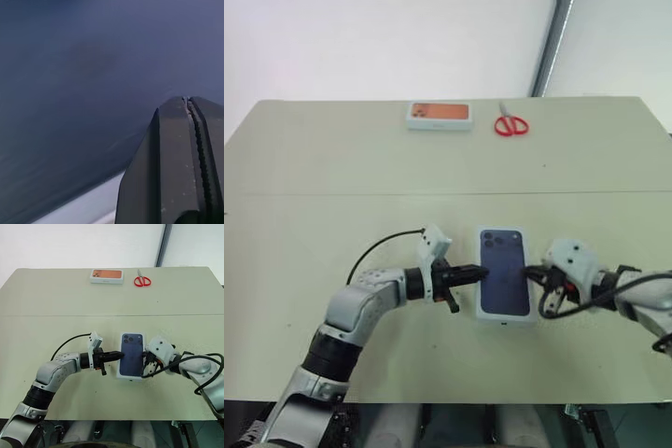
Operator: How far away does the surface at column 136, row 194 sit from the point where this was shot, in inches? Format: JSON
Robot: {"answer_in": 2.6}
Operator: depth check: the lid at pixel column 99, row 77 vs the surface at column 220, row 145, which is farther
Format: JSON
Robot: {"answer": "lid at pixel column 99, row 77"}
Operator: What's the distance to the surface at column 34, row 221 from the camera position, in inches? Format: JSON
Robot: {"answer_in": 3.7}
Operator: In terms of distance from the camera, does the surface at column 197, row 152 exceed the surface at column 16, row 203? Format: JSON
Robot: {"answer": false}
Operator: distance from camera to the surface at column 183, row 124, in inches? Format: JSON
Robot: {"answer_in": 3.0}
Operator: Work out how far the surface at column 64, row 218 is from the surface at column 136, row 194. Report lengths in inches. Format: JSON
Robot: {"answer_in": 1.5}
Operator: Is the surface at column 64, row 218 less than 3 inches from the camera? Format: JSON
Robot: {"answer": false}
